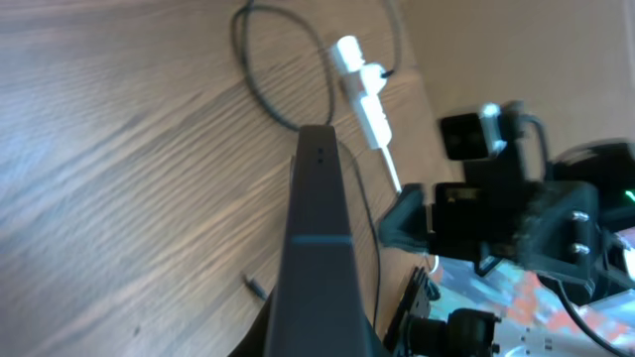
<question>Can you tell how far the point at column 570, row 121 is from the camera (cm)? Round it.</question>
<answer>76</answer>
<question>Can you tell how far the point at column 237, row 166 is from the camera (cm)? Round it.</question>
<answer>38</answer>
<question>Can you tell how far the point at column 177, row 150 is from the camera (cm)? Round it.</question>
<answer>32</answer>
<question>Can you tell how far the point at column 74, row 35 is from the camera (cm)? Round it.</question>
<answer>27</answer>
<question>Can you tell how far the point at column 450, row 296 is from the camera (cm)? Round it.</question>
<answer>79</answer>
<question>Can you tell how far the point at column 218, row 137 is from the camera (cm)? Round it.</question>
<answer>36</answer>
